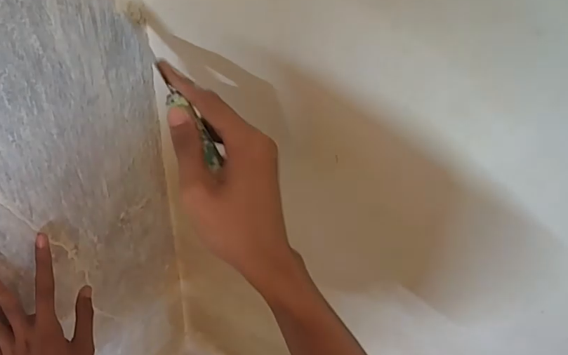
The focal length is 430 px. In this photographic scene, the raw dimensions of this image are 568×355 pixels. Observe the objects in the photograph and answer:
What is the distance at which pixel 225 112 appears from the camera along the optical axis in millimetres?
294

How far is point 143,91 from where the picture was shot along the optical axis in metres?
0.39

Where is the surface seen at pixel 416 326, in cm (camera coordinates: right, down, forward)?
(19.9, 19.8, 56.8)

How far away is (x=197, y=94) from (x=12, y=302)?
0.23 metres

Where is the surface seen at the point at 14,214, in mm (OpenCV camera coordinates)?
(-203, 27, 282)

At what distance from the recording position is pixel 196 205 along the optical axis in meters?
0.27

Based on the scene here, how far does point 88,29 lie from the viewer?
0.28 meters

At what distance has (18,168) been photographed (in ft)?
0.87

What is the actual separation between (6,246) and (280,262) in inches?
8.48

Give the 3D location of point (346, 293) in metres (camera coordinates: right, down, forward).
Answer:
(0.093, 0.157, 0.589)

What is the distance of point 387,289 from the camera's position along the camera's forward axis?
0.52 m

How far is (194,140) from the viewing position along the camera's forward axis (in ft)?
0.97

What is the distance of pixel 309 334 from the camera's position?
31.3 centimetres

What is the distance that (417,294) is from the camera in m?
0.50
